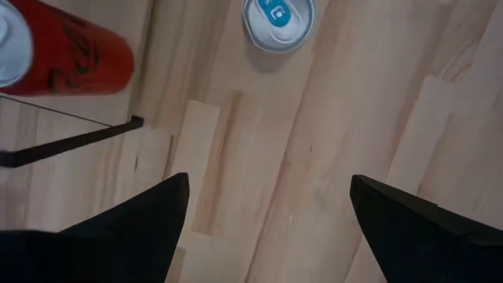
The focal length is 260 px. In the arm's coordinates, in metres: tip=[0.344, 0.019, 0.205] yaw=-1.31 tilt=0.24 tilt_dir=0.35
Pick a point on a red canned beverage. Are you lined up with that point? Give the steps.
Red canned beverage: at (65, 57)
Where the gripper would land: (265, 140)
Gap right in the image ≈ -0.136 m
Gap up in the image ≈ 0.069 m
Image right, in the arm's axes = (cos(yaw), sin(yaw)) = (cos(-1.31), sin(-1.31)) = (0.258, -0.966)
Image up, in the arm's axes = (-sin(yaw), cos(yaw)) = (0.966, 0.258)
Move = gap right × image right + gap up × image up = -0.136 × (0.258, -0.966) + 0.069 × (0.966, 0.258) = (0.032, 0.149) m
Target = tip + move = (0.344, 0.019) + (0.032, 0.149) = (0.376, 0.168) m
Length of the move = √(0.032² + 0.149²) = 0.152 m
Lined up (within 0.02 m)? 0.152 ≥ 0.02, so no
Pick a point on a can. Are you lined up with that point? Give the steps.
Can: at (280, 20)
Where the gripper would land: (265, 140)
Gap right in the image ≈ 0.007 m
Gap up in the image ≈ 0.096 m
Image right, in the arm's axes = (cos(yaw), sin(yaw)) = (cos(-1.31), sin(-1.31)) = (0.258, -0.966)
Image up, in the arm's axes = (-sin(yaw), cos(yaw)) = (0.966, 0.258)
Move = gap right × image right + gap up × image up = 0.007 × (0.258, -0.966) + 0.096 × (0.966, 0.258) = (0.095, 0.018) m
Target = tip + move = (0.344, 0.019) + (0.095, 0.018) = (0.439, 0.037) m
Length of the move = √(0.095² + 0.018²) = 0.097 m
Lined up (within 0.02 m)? 0.097 ≥ 0.02, so no
